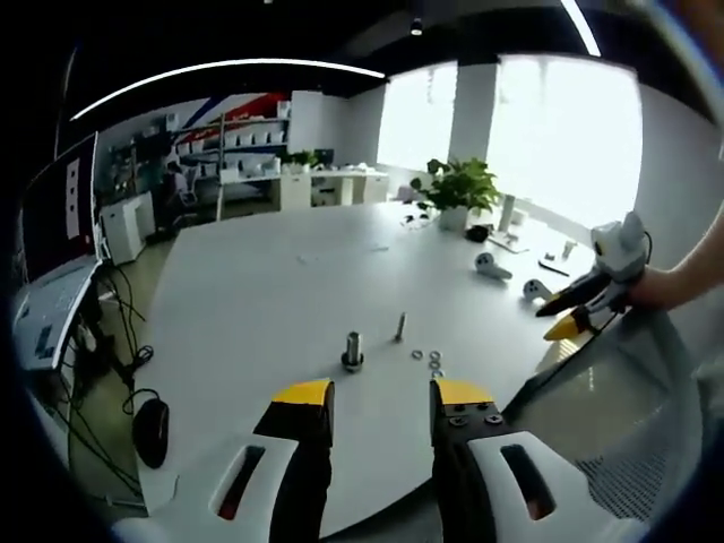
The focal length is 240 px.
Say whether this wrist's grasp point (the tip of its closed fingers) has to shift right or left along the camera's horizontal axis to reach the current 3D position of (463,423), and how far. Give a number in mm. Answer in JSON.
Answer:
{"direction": "right", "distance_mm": 34}

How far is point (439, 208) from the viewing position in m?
0.959

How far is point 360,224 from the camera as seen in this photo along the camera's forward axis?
0.976 meters

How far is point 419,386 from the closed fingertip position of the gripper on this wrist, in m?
0.244

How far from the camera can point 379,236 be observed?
2.834 feet

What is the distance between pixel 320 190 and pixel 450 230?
3.811 metres

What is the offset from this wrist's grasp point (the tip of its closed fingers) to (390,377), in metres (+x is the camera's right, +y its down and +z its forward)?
(0.020, 0.102, 0.218)

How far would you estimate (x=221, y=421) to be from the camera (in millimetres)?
225

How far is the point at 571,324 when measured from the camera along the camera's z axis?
22.0 centimetres

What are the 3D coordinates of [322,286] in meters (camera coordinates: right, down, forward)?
(-0.130, 0.024, 0.542)

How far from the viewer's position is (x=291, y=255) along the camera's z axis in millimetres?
674

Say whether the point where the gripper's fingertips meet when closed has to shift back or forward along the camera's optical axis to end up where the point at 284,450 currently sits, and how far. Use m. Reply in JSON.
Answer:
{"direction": "back", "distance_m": 0.071}

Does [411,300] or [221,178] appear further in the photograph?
[221,178]

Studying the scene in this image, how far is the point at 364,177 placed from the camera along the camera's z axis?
10.871 feet

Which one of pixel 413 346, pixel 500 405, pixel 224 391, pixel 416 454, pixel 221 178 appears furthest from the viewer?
pixel 221 178

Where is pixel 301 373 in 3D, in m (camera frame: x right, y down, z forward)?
(-0.117, 0.146, 0.327)

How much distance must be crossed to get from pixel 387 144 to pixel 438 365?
173.21 inches

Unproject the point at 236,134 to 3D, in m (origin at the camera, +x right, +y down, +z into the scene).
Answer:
(-3.062, -3.062, 3.817)

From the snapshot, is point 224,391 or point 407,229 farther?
point 407,229

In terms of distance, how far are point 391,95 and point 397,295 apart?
14.820 ft

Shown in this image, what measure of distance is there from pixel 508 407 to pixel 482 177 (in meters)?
0.938

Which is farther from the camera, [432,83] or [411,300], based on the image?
[432,83]

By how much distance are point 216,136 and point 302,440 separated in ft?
18.993

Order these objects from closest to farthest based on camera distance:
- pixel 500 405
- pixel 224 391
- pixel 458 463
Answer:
pixel 458 463, pixel 224 391, pixel 500 405

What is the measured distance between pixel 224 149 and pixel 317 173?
9.220ft

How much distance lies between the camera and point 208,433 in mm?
202

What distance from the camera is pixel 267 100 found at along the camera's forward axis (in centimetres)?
385.4
